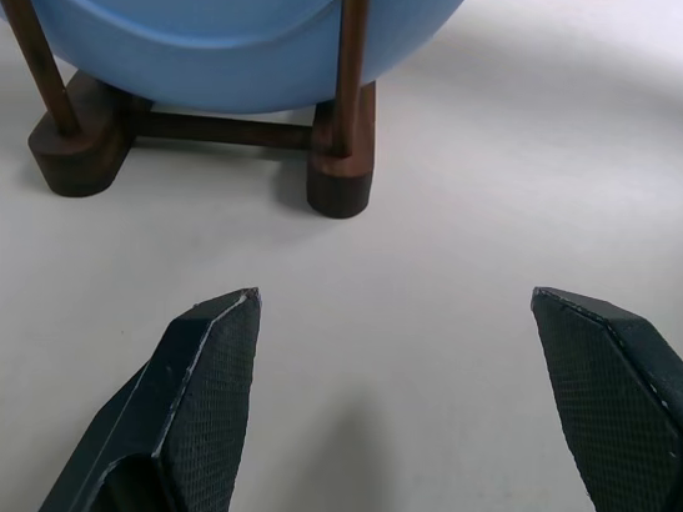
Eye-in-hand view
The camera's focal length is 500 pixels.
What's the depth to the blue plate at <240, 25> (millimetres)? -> Roughly 141 mm
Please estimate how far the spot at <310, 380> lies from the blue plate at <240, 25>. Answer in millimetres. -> Roughly 101 mm
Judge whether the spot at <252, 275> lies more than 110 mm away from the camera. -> Yes
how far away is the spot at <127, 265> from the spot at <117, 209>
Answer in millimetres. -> Roughly 27 mm
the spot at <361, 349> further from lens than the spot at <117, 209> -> No
